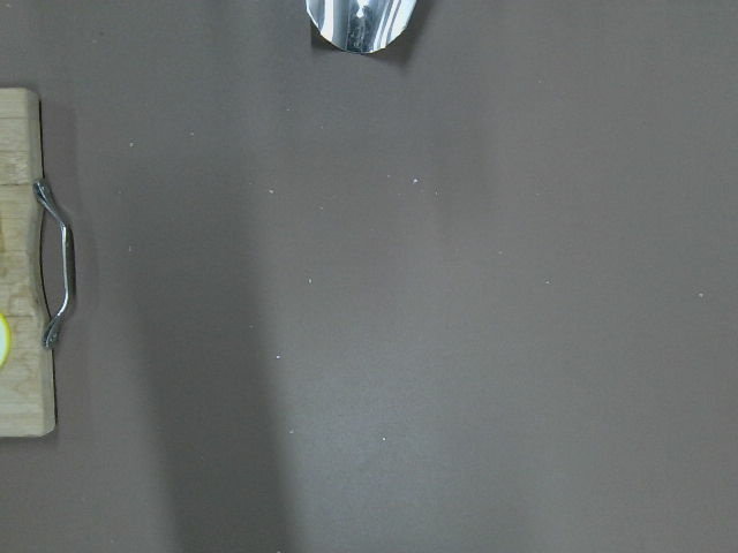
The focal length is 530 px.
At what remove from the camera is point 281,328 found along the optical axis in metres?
0.39

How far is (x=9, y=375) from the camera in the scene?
36.7 cm

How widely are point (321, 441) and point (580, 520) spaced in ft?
0.67

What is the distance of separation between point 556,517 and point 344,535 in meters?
0.16

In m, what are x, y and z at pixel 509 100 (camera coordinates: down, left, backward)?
(-0.124, -0.099, -0.380)

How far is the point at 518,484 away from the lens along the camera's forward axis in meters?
0.40

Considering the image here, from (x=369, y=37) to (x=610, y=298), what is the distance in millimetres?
253

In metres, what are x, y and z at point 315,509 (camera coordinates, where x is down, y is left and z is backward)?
(0.174, 0.041, -0.394)

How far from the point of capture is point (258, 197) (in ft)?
1.25

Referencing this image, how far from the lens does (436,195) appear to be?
38.3 cm

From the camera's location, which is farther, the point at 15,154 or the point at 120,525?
the point at 120,525

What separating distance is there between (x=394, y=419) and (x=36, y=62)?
35.9 centimetres

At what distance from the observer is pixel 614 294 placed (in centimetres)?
39.0

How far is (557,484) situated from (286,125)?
0.33m

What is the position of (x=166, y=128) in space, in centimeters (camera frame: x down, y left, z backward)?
(-10.3, 14.4, -37.6)

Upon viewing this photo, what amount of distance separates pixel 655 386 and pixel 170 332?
1.174 feet

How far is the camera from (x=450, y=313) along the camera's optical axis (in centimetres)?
38.8

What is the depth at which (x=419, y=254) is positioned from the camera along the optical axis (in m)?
0.39

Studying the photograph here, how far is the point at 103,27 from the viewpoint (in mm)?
371

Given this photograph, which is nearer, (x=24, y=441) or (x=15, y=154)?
(x=15, y=154)

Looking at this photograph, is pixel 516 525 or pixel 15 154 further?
pixel 516 525
